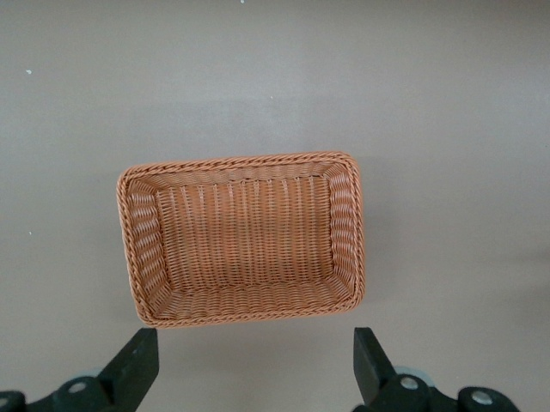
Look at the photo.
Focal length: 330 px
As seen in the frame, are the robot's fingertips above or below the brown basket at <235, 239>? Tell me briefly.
In the frame, the robot's fingertips are below the brown basket at <235, 239>.
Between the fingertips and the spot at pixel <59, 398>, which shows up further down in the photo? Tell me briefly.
The spot at pixel <59, 398> is further down in the photo.
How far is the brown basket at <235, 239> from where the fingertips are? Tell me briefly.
Measured at the fingertips, my distance to the brown basket at <235, 239> is 376 millimetres.
